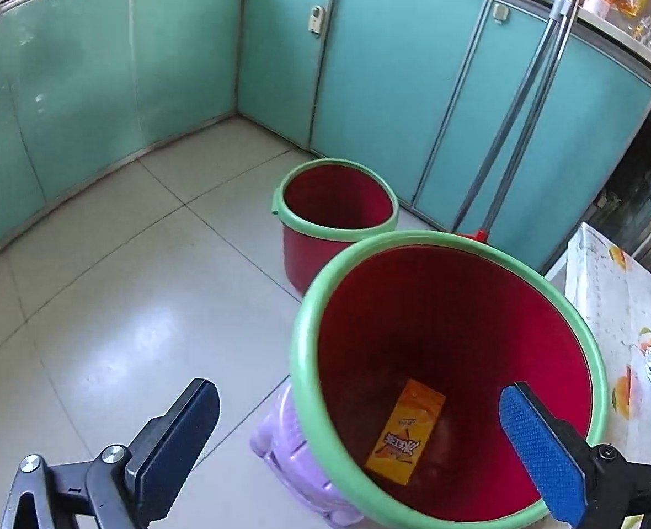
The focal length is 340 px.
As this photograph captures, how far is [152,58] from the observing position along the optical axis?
34.06 inches

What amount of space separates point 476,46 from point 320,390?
80.3cm

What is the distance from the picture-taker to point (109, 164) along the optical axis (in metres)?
0.996

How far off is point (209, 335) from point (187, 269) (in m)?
0.203

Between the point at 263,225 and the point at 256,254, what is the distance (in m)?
0.108

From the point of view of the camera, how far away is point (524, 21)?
0.501 meters

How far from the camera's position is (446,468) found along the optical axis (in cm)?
32.8

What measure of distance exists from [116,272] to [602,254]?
1038mm

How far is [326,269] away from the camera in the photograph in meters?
0.236

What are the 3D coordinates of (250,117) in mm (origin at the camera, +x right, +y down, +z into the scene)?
(-317, -606, 1286)

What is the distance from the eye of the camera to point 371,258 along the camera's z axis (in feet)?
0.854

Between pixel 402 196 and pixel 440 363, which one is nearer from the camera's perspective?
pixel 440 363

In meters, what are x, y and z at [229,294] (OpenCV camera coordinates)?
(-0.230, 0.071, 0.790)

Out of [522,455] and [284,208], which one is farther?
[284,208]

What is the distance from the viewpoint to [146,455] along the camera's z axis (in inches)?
2.54

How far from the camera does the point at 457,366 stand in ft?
1.238
